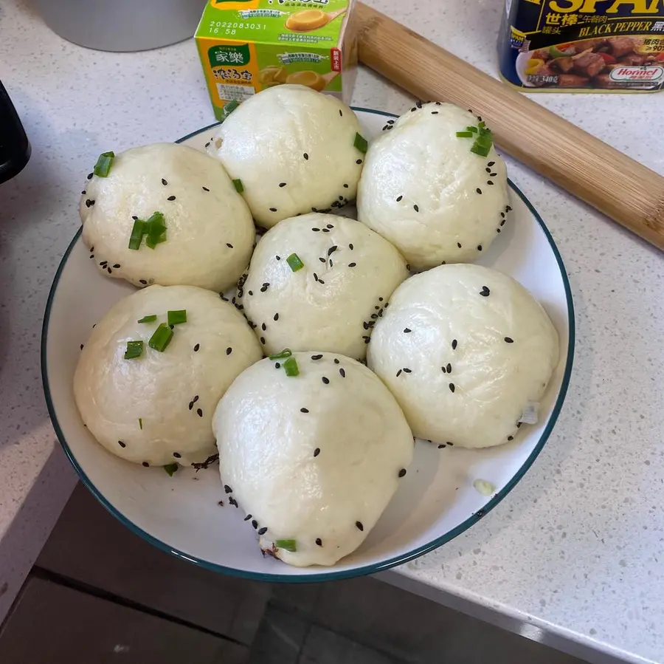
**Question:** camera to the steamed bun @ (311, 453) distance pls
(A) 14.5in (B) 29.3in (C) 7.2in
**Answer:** (A) 14.5in

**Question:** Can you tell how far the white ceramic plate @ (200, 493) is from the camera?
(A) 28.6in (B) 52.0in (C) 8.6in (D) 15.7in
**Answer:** (D) 15.7in

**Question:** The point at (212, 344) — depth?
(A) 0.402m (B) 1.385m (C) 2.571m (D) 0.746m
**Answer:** (A) 0.402m

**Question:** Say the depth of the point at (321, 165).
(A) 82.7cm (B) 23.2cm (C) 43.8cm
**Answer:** (C) 43.8cm

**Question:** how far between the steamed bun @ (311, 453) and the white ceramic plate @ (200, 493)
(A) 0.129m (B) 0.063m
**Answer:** (B) 0.063m

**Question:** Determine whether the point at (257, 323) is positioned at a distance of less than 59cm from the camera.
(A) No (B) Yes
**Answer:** (B) Yes

